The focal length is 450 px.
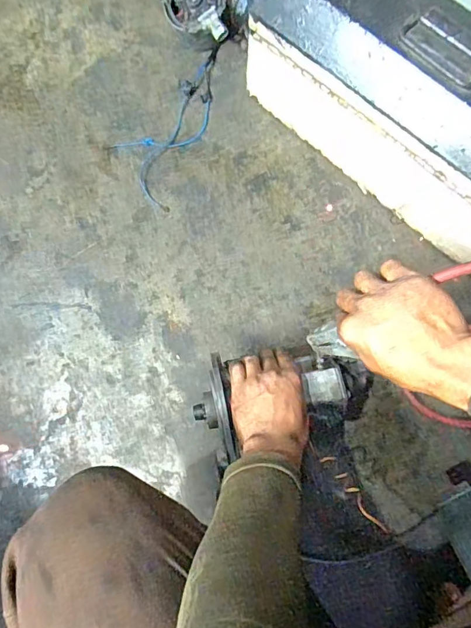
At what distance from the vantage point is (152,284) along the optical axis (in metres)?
0.69

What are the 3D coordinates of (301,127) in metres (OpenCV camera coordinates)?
(0.104, -0.297, 0.728)

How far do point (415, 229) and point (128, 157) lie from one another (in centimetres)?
46.8

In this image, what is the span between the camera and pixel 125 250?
706mm

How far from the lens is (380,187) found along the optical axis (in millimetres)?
700

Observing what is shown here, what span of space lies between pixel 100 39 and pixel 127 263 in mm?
423

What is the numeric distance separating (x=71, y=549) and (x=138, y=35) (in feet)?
2.69

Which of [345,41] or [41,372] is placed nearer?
[345,41]

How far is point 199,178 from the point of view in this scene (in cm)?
73.5

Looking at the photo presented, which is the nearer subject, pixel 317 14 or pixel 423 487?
pixel 317 14

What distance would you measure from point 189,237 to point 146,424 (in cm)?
29.2

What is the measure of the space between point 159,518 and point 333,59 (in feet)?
1.85

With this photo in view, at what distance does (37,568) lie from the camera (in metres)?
0.30

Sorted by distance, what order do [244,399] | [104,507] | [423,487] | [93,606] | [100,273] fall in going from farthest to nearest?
[100,273] > [423,487] > [244,399] > [104,507] > [93,606]

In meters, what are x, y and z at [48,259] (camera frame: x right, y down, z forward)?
(-0.292, -0.084, 0.697)

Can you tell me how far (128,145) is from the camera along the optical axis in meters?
0.74

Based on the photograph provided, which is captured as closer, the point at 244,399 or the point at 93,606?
the point at 93,606

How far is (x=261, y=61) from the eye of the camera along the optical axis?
670 mm

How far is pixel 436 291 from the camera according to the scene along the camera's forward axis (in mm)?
374

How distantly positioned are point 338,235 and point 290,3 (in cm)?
31.5

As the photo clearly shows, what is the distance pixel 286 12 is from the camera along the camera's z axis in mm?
586

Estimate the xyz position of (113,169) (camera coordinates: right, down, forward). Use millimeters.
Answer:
(-199, -235, 734)

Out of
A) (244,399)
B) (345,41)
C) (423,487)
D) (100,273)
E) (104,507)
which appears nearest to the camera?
(104,507)
